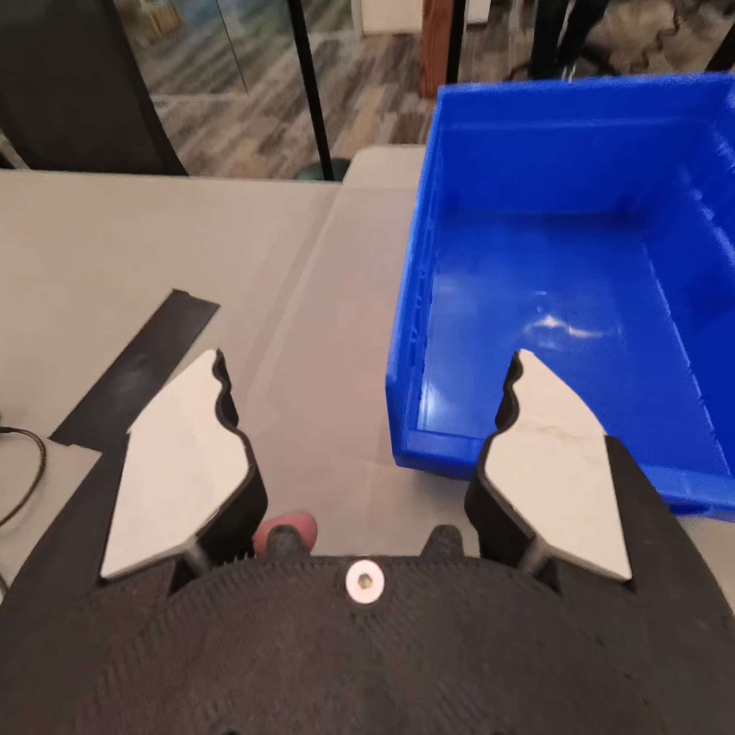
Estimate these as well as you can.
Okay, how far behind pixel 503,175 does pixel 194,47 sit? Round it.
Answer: Roughly 9 feet farther from the camera.
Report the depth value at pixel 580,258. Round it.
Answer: Estimated at 1 foot.
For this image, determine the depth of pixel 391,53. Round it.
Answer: Maybe 9 feet.
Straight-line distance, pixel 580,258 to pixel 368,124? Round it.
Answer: About 7 feet apart.
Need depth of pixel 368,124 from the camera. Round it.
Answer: Close to 7 feet.
